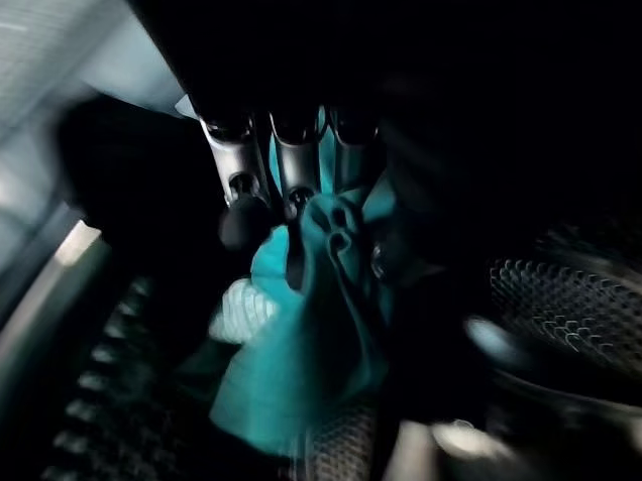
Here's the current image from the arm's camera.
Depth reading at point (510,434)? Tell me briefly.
5.9 centimetres from the camera.
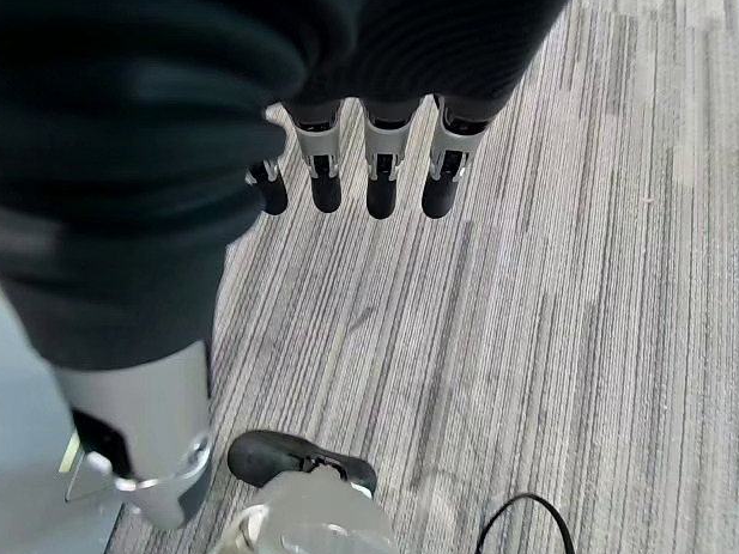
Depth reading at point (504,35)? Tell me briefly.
7.2 centimetres from the camera.
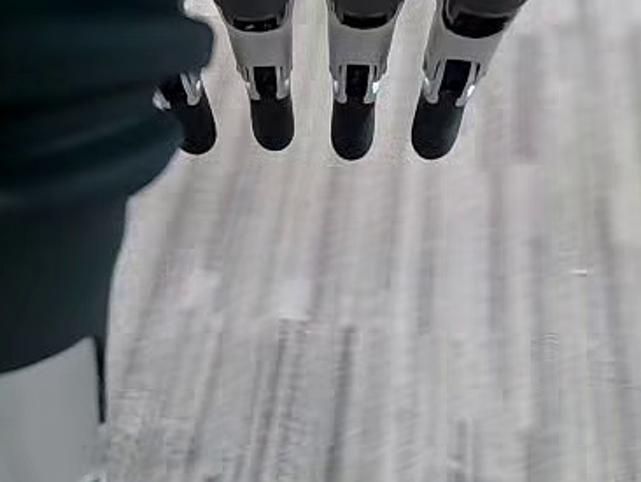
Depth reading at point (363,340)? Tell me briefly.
55.6 centimetres from the camera.
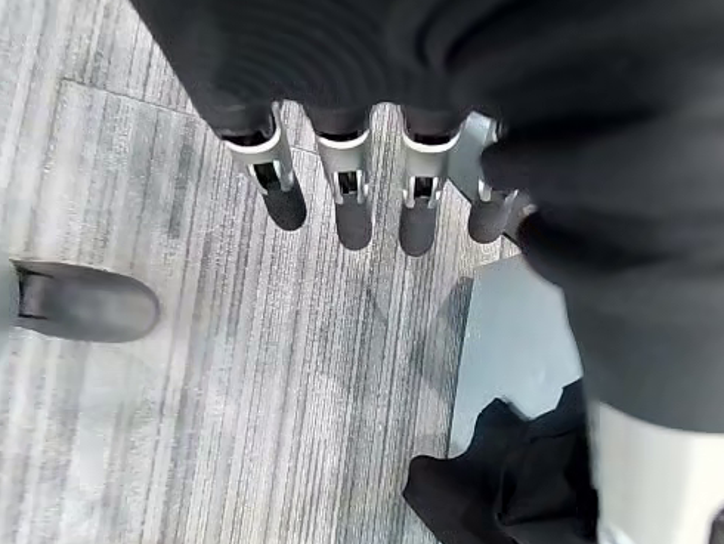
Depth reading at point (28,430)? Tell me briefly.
44.4 centimetres from the camera.
